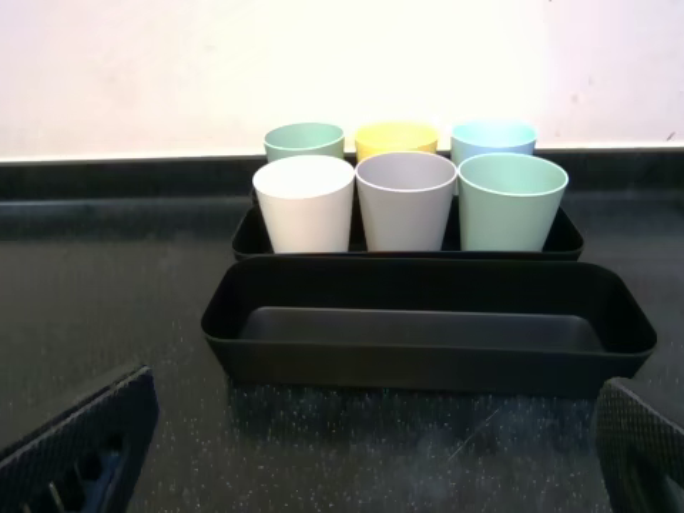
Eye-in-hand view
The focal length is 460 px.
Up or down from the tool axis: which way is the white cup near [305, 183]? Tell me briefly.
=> Move down.
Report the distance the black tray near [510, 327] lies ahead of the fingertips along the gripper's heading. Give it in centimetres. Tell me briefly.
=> Close to 20 cm.
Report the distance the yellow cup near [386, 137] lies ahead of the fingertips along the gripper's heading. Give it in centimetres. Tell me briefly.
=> Close to 36 cm.
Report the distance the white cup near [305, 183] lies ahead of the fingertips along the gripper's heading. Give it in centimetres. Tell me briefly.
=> Close to 28 cm.
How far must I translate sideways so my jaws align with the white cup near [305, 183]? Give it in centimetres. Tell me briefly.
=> I'd say 5 cm to the left.
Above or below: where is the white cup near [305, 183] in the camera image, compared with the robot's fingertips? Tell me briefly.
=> The white cup near [305, 183] appears above the robot's fingertips in the camera image.
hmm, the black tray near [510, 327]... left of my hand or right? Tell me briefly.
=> The black tray near [510, 327]? right.
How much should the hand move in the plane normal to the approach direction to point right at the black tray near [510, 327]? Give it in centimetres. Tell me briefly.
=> Shift 10 cm to the right and 11 cm down.
